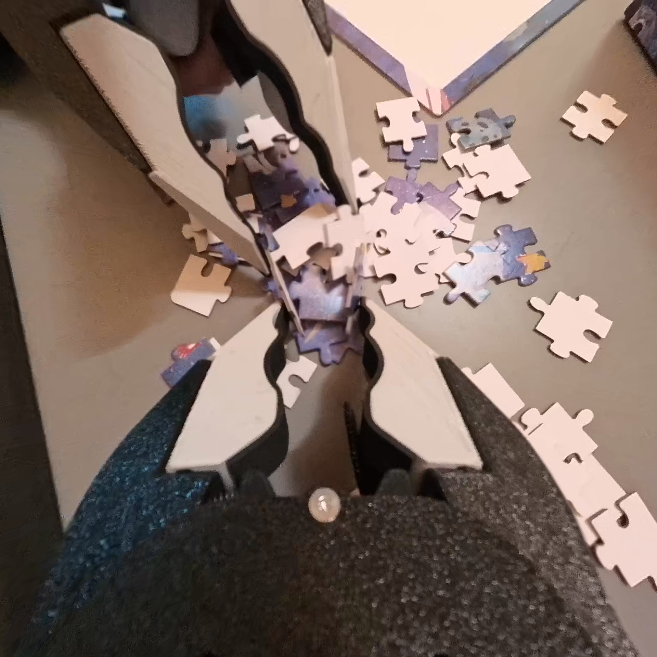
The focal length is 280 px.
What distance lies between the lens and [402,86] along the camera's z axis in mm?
189

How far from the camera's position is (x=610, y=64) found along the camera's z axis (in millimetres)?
187

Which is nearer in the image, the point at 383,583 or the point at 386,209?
the point at 383,583

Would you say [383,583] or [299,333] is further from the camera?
[299,333]

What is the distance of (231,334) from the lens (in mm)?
158

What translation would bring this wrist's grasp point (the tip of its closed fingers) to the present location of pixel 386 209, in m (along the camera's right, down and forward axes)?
(0.036, -0.056, 0.013)

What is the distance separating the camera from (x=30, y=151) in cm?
18.9

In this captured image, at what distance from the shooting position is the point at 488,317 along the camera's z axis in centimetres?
15.5

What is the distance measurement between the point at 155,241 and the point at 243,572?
0.604 ft

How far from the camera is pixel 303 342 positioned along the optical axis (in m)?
0.154

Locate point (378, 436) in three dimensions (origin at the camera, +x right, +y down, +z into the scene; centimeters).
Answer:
(1.3, 2.7, 6.9)

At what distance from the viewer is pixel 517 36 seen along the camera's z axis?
0.193 meters

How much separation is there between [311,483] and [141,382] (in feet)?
0.355

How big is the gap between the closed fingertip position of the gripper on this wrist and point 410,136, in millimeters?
124

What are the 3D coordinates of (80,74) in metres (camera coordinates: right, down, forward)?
(-0.080, -0.082, 0.089)

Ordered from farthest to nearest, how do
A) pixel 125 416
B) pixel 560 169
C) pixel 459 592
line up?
pixel 560 169 > pixel 125 416 > pixel 459 592

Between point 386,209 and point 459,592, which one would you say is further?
point 386,209

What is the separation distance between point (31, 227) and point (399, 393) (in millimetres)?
246

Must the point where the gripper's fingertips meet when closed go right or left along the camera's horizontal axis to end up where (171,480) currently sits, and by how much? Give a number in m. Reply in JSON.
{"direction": "left", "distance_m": 0.033}

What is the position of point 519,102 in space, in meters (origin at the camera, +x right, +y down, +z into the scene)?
(0.128, -0.151, 0.184)

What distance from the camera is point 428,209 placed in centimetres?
16.5

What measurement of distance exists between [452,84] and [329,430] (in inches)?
9.43

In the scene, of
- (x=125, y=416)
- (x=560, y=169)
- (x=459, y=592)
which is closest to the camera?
(x=459, y=592)

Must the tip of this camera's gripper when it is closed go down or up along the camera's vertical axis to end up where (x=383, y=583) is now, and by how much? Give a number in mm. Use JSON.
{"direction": "down", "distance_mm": 54}

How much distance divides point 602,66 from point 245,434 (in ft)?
1.030

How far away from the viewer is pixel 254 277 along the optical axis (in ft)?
0.542

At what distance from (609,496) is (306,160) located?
0.249 meters
